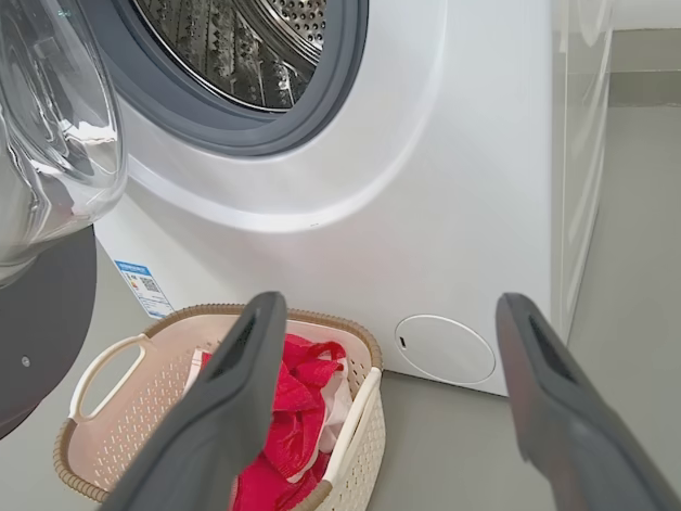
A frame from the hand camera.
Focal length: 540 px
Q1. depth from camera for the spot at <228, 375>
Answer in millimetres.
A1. It's 87 mm away.

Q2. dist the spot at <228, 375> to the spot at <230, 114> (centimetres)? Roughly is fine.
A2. They're about 52 cm apart.

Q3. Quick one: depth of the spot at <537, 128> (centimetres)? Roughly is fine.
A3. Roughly 35 cm from the viewpoint.

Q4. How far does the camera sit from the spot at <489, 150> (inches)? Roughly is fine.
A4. The depth is 15 in.

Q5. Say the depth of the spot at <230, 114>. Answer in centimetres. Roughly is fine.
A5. Estimated at 57 cm.

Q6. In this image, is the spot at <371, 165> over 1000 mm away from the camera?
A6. No.

